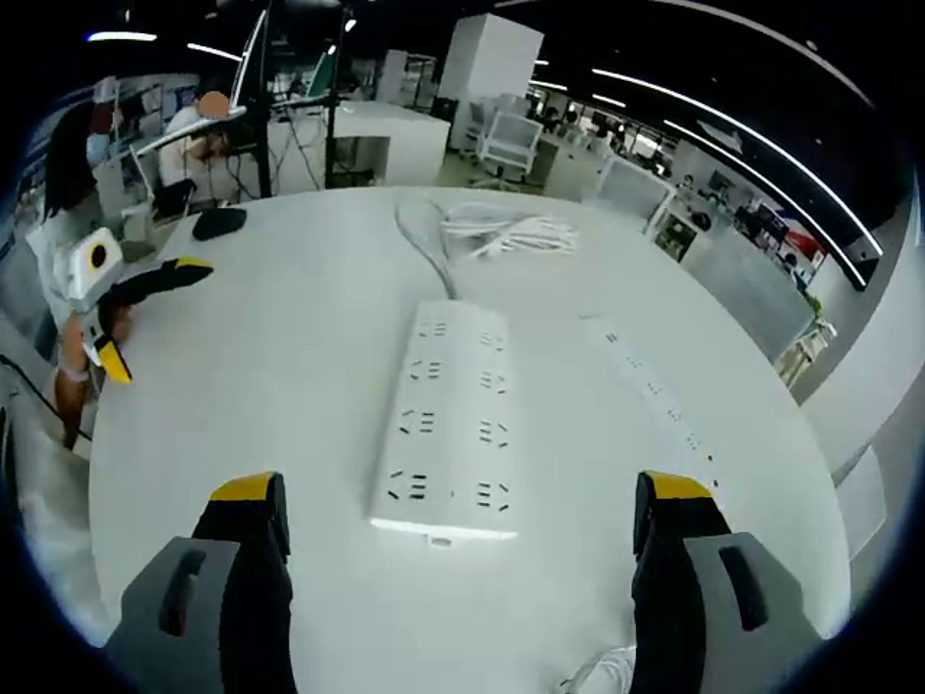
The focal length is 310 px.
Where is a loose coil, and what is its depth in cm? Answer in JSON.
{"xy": [499, 232], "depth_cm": 40.1}
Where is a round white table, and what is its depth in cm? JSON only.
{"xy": [260, 376], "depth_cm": 22.2}
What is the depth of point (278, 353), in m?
0.24
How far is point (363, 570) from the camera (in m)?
0.15
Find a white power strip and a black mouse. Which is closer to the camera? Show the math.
White power strip: at (441, 420), depth ≈ 20.6 cm
Black mouse: at (220, 221), depth ≈ 34.3 cm
Comparison: 20.6 < 34.3
Answer: white power strip
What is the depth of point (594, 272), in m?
0.48
